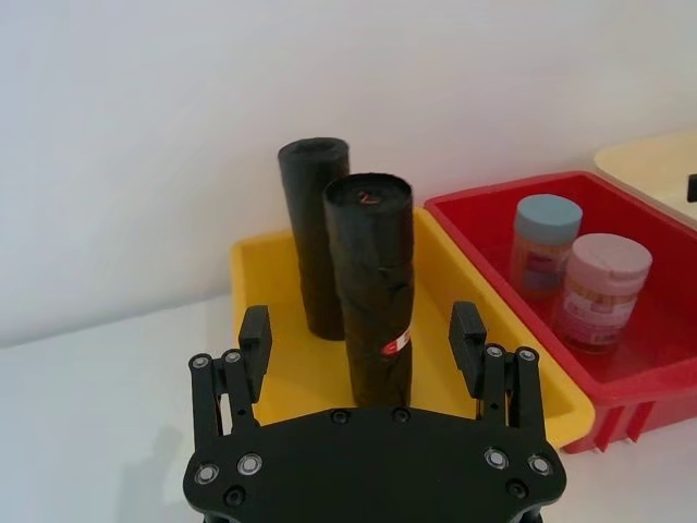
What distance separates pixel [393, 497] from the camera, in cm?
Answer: About 9.7 cm.
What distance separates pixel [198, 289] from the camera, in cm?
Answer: About 42.4 cm.
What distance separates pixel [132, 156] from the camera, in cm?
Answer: About 32.8 cm.
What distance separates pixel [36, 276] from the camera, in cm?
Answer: About 36.5 cm.
